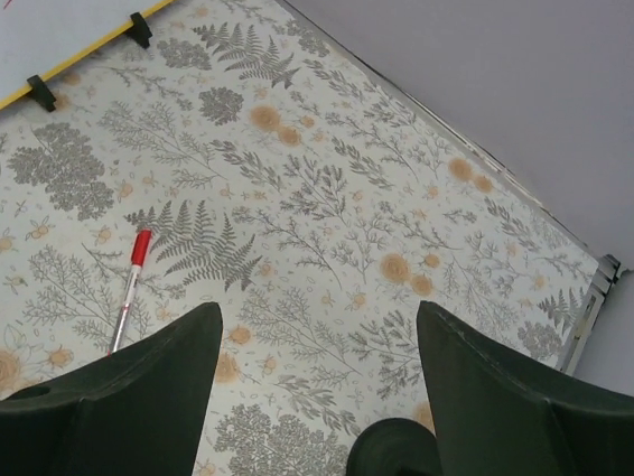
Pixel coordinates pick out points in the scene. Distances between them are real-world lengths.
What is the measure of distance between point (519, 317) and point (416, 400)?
192 mm

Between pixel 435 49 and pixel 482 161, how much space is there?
17.7 centimetres

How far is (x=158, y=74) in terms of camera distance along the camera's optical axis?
1.894ft

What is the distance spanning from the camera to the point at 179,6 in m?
0.63

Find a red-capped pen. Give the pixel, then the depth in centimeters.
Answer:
(130,288), 45.5 centimeters

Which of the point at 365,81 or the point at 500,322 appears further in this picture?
the point at 365,81

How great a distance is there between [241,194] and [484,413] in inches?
18.75

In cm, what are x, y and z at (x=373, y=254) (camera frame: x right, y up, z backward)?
(7.1, -2.1, -55.3)

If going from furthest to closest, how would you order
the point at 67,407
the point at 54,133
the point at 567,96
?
the point at 567,96
the point at 54,133
the point at 67,407

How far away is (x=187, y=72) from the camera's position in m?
0.59

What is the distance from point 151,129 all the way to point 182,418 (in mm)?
497

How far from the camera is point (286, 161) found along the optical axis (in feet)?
1.89

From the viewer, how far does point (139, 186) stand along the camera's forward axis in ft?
1.67

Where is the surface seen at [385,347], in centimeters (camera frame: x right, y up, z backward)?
(8.1, -12.9, -51.0)

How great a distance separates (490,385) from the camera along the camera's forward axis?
0.09 metres

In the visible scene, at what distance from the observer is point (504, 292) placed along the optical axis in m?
0.58

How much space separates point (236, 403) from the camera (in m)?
0.44

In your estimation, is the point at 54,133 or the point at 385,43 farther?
the point at 385,43
